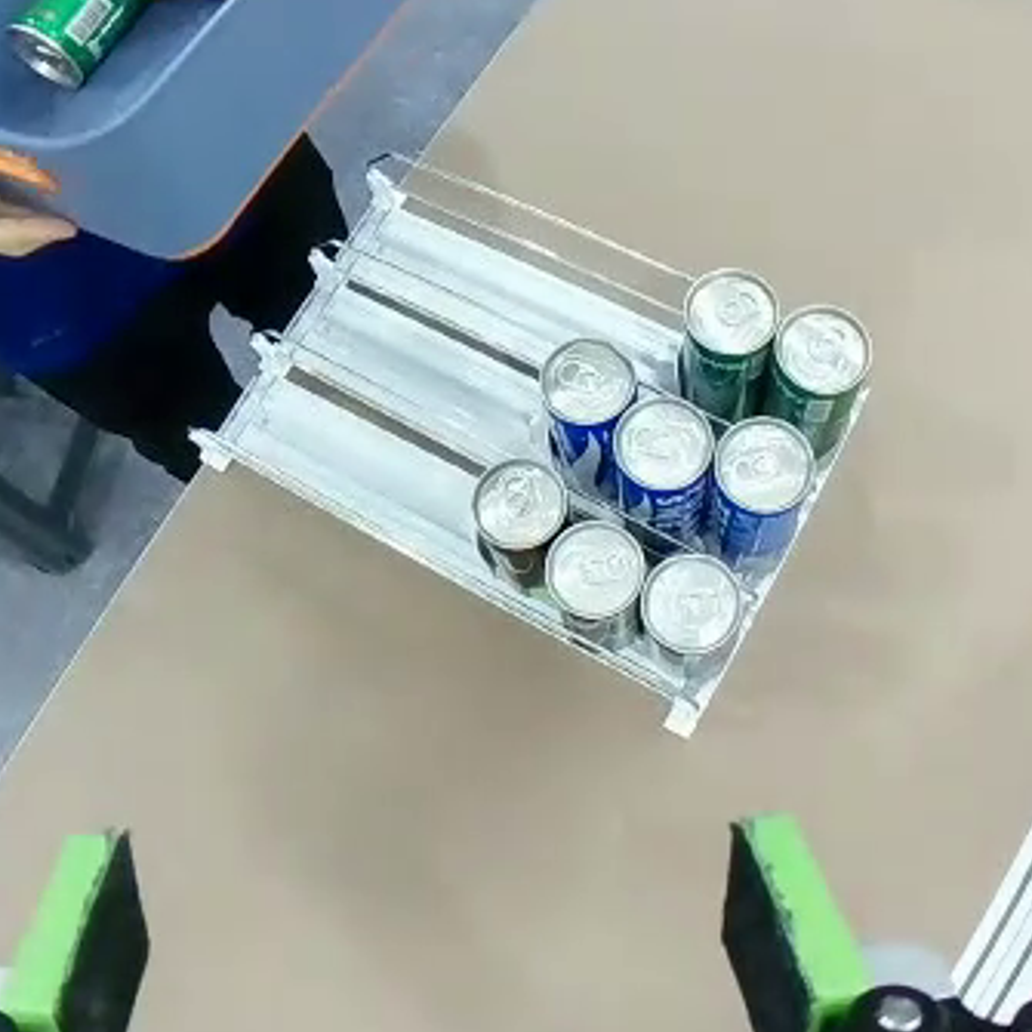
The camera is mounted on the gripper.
Do you know how wide the blue POCARI SWEAT can seen at (762, 466) is? (in inches) Leave out the unit. 1.9
